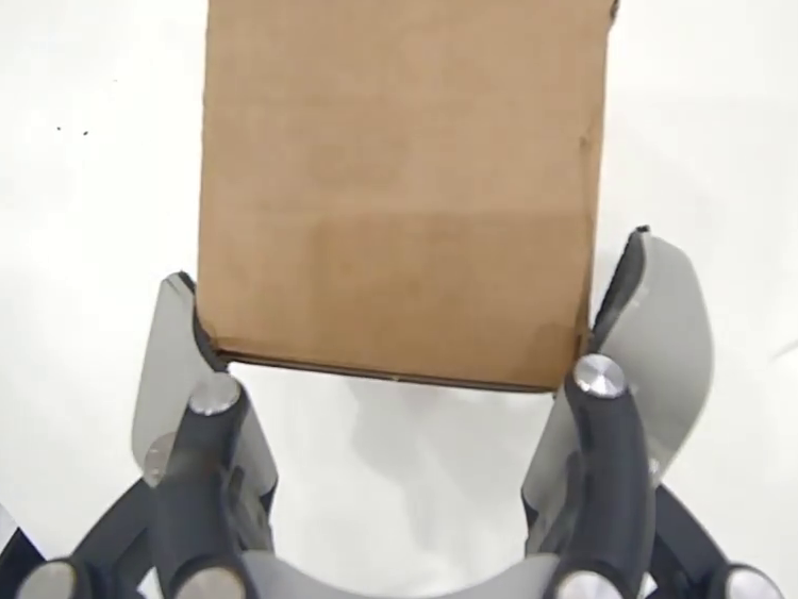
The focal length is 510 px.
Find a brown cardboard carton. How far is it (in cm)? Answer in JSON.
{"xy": [403, 121], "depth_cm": 9.5}
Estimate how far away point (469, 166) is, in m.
0.093
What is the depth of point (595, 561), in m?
0.061
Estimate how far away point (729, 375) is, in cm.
15.9
